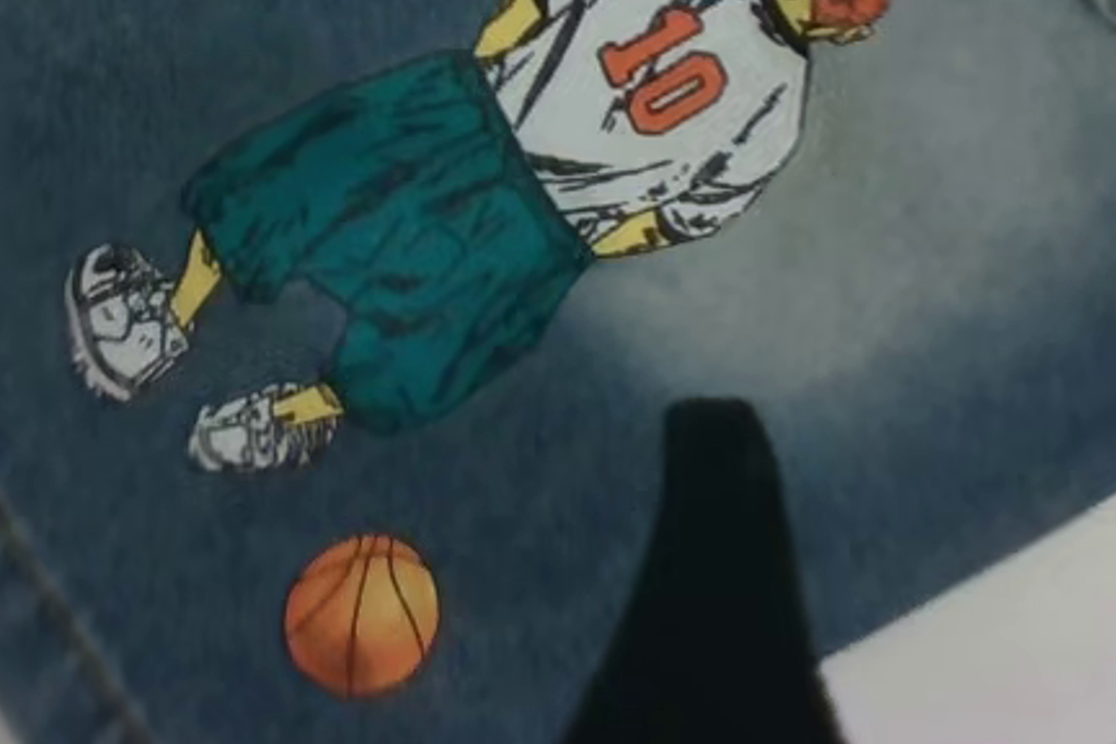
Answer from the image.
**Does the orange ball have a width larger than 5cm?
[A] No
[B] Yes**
A

